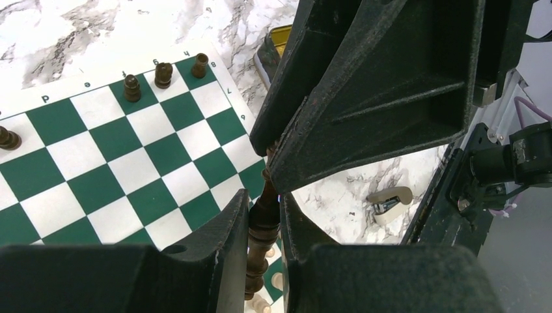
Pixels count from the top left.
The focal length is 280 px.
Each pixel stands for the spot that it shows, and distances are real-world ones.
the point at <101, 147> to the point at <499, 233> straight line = 64 centimetres
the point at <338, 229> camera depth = 37 centimetres
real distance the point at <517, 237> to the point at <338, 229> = 40 centimetres
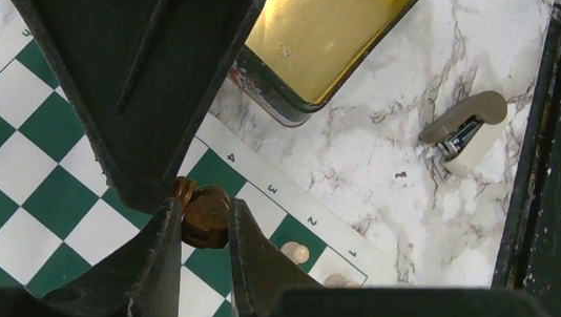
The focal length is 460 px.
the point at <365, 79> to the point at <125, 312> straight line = 33 centimetres
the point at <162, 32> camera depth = 12 centimetres
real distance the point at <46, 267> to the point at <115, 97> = 21 centimetres
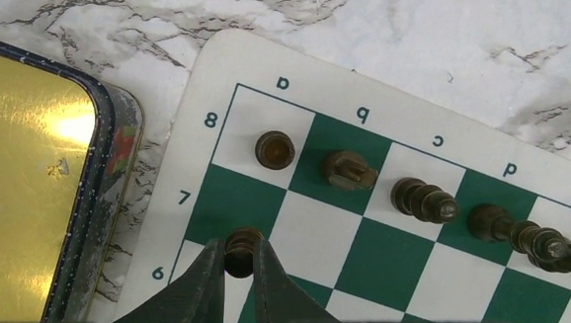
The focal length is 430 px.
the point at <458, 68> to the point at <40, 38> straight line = 18 centimetres
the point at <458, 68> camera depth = 20 centimetres
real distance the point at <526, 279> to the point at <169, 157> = 18 centimetres
